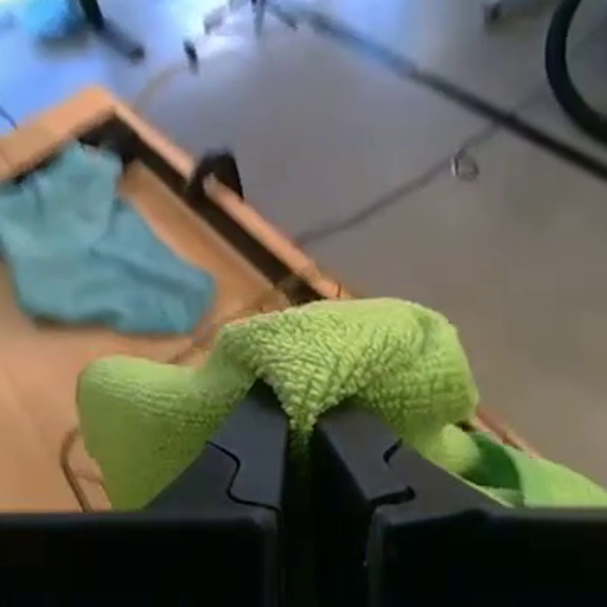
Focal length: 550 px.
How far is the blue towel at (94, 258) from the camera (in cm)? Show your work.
Physical size ≈ 15.8 cm
Edge pixels: (27, 312), (143, 220)
Size in the image = sqrt((143 - 27)^2 + (312 - 220)^2) = 148 px
Depth = focal length * physical size / size in the image = 550 * 15.8 / 148 = 58.7 cm
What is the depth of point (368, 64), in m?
2.130
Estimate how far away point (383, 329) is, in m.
0.100
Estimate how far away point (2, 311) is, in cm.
57.2
